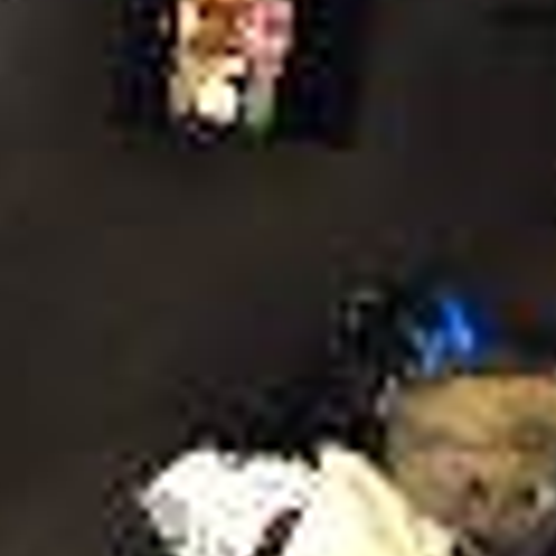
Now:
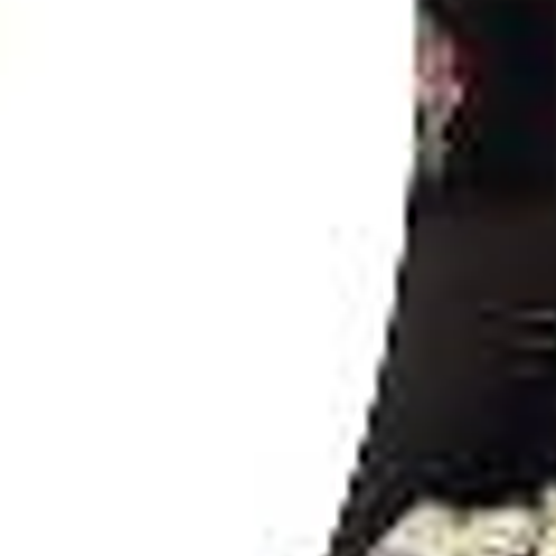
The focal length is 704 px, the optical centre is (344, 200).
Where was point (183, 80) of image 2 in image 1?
out of view
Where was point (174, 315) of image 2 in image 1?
out of view
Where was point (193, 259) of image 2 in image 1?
out of view
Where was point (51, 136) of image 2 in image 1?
out of view
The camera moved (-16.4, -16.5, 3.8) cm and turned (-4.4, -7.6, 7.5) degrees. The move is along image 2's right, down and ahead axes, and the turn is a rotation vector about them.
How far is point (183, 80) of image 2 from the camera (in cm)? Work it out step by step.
Same point in image 1: out of view, so can't triangulate
Depth by eye ≈ 20.6 cm
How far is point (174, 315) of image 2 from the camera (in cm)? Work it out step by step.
Same point in image 1: out of view, so can't triangulate
Depth by eye ≈ 21.2 cm
